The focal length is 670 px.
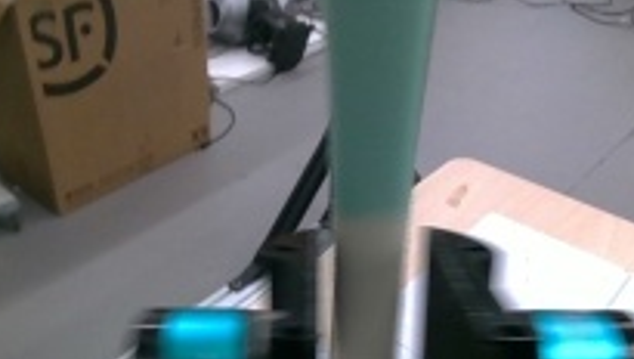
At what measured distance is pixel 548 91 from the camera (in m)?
2.518

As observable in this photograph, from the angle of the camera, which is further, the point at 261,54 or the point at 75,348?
the point at 261,54

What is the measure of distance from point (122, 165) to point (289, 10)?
1.211m

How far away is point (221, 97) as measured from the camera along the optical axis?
7.599 feet

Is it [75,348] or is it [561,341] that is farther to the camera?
[75,348]

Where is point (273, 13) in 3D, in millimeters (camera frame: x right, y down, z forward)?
(-157, -588, 2501)

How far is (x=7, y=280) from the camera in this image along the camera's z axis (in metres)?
1.485

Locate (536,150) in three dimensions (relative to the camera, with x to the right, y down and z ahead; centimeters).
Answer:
(69.1, -8.8, 214.6)

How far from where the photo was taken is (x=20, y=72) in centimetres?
150.3

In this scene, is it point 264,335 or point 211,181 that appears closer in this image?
point 264,335

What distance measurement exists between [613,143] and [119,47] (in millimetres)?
1551

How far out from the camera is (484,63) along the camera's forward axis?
107.08 inches

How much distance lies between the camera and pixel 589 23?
3.163 meters

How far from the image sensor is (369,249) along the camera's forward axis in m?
0.094

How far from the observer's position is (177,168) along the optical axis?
6.308ft

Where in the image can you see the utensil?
[372,72]

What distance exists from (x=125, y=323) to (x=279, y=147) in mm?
831

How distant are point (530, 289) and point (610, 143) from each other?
6.089ft
